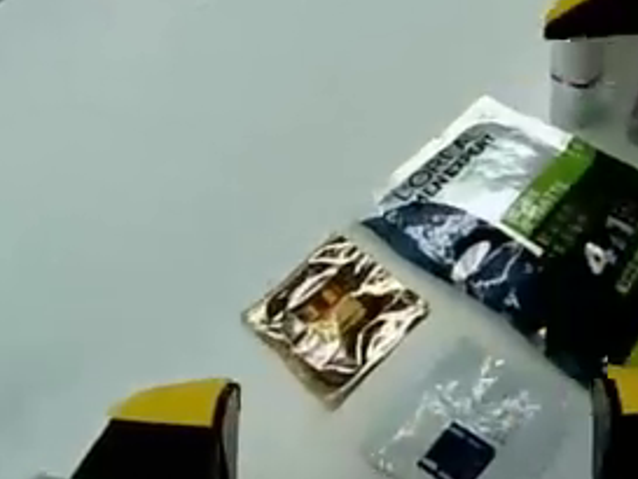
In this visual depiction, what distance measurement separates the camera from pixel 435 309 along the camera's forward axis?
0.702ft

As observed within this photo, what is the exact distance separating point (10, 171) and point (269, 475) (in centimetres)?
33.3

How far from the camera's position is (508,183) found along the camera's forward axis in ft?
0.78

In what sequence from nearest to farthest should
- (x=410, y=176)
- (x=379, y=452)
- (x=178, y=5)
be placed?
(x=379, y=452) < (x=410, y=176) < (x=178, y=5)

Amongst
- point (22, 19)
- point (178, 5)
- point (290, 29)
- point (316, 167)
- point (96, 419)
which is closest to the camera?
point (96, 419)

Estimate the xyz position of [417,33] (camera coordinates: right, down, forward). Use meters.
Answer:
(0.072, -0.155, 0.345)

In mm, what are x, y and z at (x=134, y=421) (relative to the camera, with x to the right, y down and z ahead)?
(-39, 39, 93)

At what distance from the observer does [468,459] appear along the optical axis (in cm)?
17.2

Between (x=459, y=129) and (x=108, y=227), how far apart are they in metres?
0.22

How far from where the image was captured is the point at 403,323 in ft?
0.70

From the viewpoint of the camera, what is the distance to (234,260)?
257 millimetres

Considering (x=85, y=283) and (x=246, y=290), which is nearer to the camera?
(x=246, y=290)

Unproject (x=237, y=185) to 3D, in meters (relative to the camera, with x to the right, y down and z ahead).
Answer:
(-0.049, -0.031, 0.289)

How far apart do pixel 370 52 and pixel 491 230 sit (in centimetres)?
18.4

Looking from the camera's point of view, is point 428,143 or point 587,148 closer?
point 587,148

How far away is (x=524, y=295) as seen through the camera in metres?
0.20

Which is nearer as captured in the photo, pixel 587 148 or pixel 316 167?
pixel 587 148

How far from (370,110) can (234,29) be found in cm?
18.9

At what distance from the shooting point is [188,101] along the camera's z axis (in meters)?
0.36

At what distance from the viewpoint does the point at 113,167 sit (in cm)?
33.0

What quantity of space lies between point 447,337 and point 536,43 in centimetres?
23.3

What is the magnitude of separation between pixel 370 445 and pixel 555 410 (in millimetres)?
74

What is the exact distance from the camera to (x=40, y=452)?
211 mm
